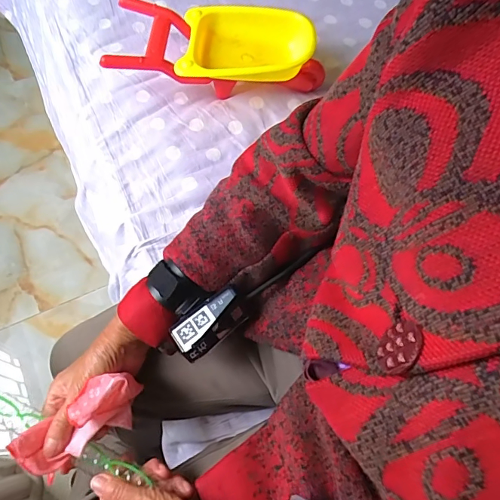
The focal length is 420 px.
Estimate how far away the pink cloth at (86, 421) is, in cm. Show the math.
Edge pixels: (7, 450), (142, 387)
Physical size ~ 12.7 cm
Apparent size = sqrt((142 - 7)**2 + (450 - 387)**2) = 149 px
Depth = focal length * physical size / apparent size = 420 * 12.7 / 149 = 35.8 cm
